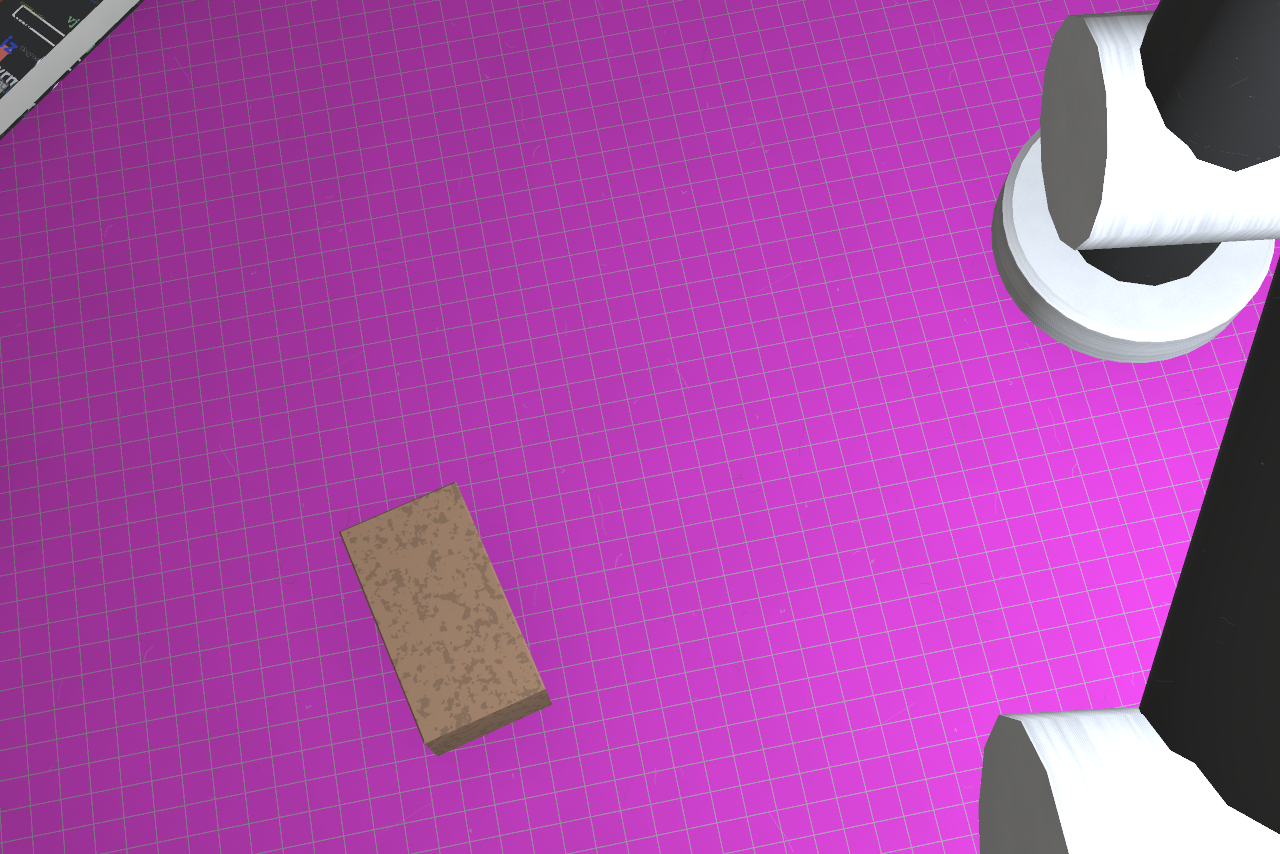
[INFO] foreground pick, the spot at pixel (450,123) vs the box at (444,620): The box at (444,620)
[INFO] camera-to-spot at pixel (537,688) distance: 65.4 centimeters
[INFO] farther from viewpoint the spot at pixel (638,444) vs the spot at pixel (1105,72): The spot at pixel (638,444)
[INFO] the spot at pixel (1219,845) range from camera: 32.3 centimeters
[INFO] the spot at pixel (827,106) camera range: 79.7 centimeters
[INFO] lens-to-spot at pixel (1029,151) distance: 74.7 centimeters
[INFO] spatial distance the box at (444,620) to the spot at pixel (638,444): 13.5 centimeters
[INFO] 3D dist the spot at pixel (537,688) to the spot at pixel (1105,72): 34.8 centimeters
